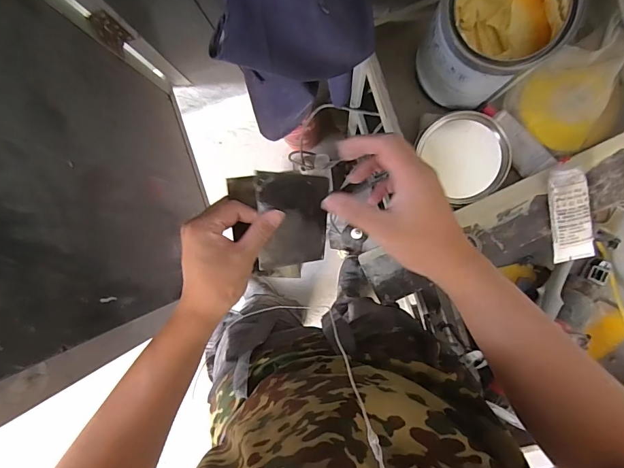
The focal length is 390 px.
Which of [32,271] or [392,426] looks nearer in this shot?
[392,426]

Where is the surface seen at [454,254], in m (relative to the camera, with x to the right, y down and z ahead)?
(0.118, 0.018, 0.334)

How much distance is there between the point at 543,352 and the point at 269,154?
1.158 metres

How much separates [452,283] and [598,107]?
475mm

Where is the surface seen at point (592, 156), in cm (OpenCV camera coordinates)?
(39.7, -10.8, 59.4)

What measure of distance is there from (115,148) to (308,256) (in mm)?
475

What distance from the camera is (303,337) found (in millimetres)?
542

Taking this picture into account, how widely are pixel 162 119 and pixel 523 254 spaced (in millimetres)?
824

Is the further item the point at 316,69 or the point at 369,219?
the point at 316,69

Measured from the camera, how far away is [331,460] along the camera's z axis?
0.253m

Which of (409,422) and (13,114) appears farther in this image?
(13,114)

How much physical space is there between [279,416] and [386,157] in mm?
246

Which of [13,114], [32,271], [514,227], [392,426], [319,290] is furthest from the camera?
[319,290]

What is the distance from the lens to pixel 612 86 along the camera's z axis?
1.998 ft

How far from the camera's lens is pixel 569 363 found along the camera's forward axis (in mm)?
332

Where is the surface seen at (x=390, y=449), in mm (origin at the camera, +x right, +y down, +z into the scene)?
(61, 170, 304)

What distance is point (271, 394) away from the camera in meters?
0.393

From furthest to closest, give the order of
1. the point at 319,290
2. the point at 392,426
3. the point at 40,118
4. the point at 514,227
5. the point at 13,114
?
the point at 319,290, the point at 514,227, the point at 40,118, the point at 13,114, the point at 392,426

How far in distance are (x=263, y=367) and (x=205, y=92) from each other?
99.0 cm

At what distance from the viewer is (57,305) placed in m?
0.437

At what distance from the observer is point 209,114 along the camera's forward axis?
1322 millimetres

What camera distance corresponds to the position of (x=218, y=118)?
1335 mm

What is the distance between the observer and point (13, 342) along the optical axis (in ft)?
1.200
